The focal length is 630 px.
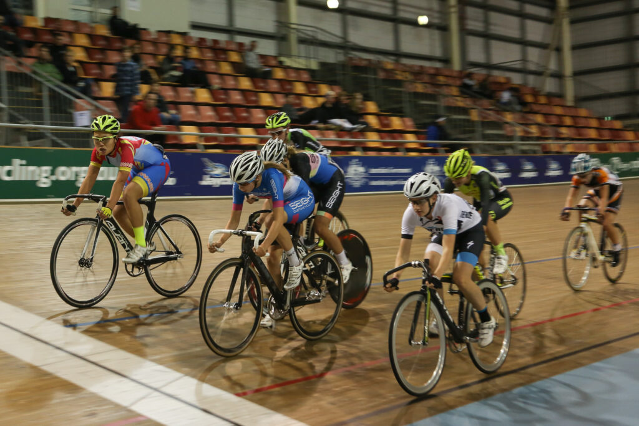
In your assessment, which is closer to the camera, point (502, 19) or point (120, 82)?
point (120, 82)

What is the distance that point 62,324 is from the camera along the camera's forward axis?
4559mm

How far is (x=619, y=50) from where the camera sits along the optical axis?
93.4 feet

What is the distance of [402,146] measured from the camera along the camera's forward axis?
14.5 m

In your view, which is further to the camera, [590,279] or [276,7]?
[276,7]

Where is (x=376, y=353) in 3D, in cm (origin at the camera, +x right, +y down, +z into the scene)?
(39, 96, 432)

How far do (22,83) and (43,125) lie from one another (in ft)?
1.95

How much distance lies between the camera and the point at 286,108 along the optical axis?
38.4 feet

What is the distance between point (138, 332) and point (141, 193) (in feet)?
4.22

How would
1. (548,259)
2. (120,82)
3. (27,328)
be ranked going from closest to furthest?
(27,328), (548,259), (120,82)

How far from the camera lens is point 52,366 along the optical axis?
12.3 feet

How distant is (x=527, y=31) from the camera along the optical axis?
28188 millimetres

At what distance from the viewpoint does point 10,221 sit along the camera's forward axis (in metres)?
7.79

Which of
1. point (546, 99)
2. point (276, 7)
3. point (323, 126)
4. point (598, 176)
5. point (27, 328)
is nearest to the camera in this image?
point (27, 328)

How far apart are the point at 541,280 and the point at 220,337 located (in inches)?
160

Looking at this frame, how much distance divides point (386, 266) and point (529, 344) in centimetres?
255

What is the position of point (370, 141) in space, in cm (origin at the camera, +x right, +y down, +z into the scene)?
(107, -149, 1333)

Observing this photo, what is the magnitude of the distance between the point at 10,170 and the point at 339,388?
637cm

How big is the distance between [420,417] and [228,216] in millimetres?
6248

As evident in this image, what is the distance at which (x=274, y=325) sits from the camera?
15.4ft

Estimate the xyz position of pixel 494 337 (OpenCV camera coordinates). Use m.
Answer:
(1.25, 0.89, 4.52)

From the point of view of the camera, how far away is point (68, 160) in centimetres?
874

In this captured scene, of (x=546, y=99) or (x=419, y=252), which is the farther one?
(x=546, y=99)
